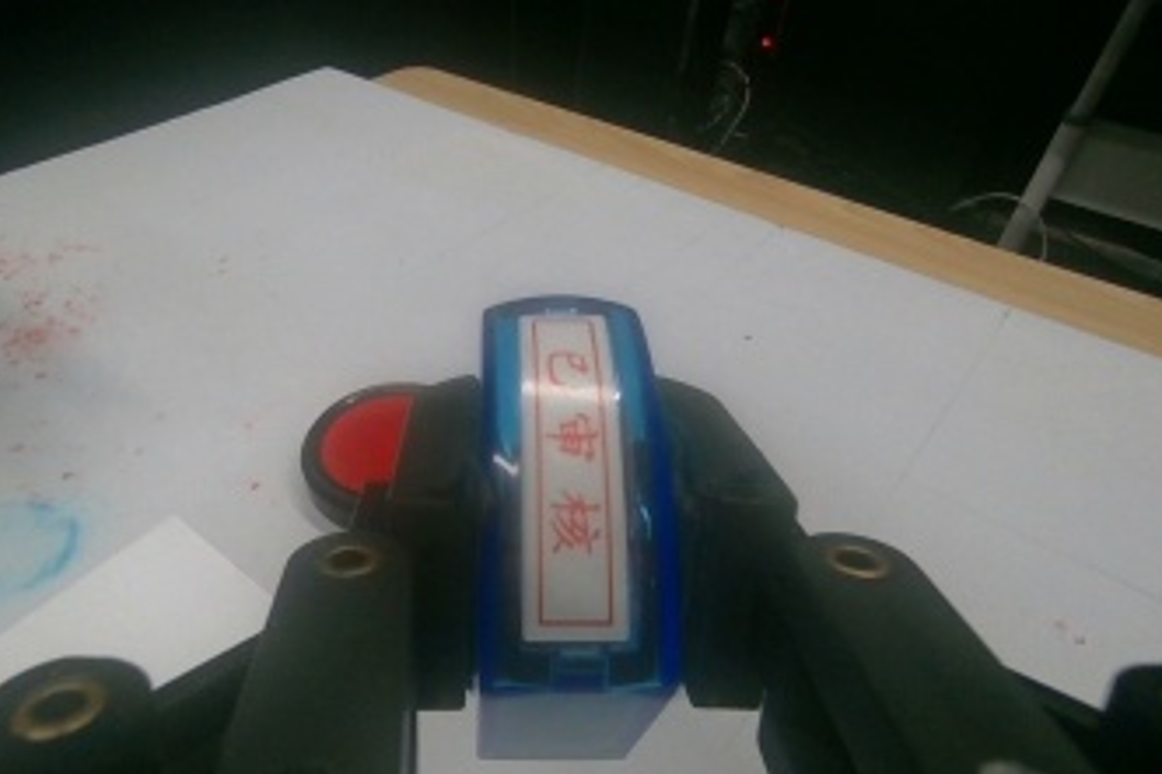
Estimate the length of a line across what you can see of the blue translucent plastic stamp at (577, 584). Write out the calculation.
Real span ~ 6.0 cm
Opposite edges: (577, 299), (577, 758)
Apparent span = 758 - 299 = 459 px
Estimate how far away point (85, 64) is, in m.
0.674
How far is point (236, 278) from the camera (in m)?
0.385
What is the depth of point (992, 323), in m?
0.358
